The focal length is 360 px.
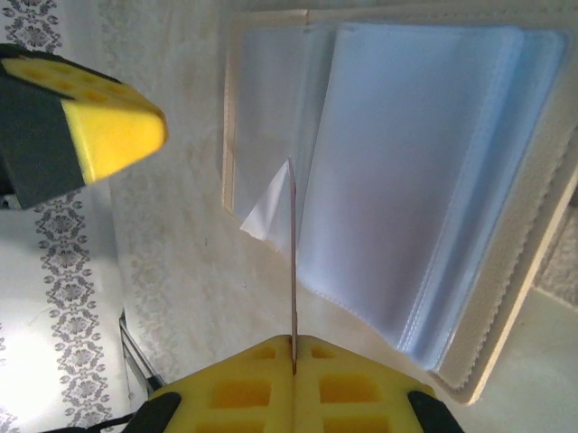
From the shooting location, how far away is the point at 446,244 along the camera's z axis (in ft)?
0.33

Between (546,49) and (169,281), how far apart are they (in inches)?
13.42

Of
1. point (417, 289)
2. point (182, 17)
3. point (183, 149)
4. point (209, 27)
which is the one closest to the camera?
point (417, 289)

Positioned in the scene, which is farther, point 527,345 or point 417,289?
point 417,289

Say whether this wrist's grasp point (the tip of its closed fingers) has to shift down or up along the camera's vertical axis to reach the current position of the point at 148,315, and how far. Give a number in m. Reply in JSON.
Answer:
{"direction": "down", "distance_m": 0.085}

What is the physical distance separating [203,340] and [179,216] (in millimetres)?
105

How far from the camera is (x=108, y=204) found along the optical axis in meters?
0.63

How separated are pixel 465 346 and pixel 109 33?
1.624 ft

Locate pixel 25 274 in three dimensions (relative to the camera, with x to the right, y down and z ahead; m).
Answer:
(-0.424, 0.087, 0.565)

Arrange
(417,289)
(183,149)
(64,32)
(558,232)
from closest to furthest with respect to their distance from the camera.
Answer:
(558,232) → (417,289) → (183,149) → (64,32)

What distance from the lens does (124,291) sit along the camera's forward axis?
571 millimetres

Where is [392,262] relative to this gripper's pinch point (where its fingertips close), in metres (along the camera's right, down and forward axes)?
(0.033, -0.022, 0.024)

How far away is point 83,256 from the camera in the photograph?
24.05 inches

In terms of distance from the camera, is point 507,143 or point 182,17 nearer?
point 507,143

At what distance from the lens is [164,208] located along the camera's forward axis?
1.091ft

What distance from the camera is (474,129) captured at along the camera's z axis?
0.290ft

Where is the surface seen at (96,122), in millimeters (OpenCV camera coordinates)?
(-77, -39, 140)

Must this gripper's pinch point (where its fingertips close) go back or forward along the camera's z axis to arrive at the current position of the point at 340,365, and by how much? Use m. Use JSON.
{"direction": "back", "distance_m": 0.020}

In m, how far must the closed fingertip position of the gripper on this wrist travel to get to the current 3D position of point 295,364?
0.02

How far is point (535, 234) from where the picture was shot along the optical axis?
0.09m

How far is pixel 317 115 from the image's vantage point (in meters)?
0.14

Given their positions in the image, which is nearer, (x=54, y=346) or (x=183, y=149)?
(x=183, y=149)

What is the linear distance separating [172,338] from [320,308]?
0.853ft

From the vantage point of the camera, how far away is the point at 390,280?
119 millimetres

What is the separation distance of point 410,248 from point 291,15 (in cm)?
11.0

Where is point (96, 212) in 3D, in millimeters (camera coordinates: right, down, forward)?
(-338, -14, 618)
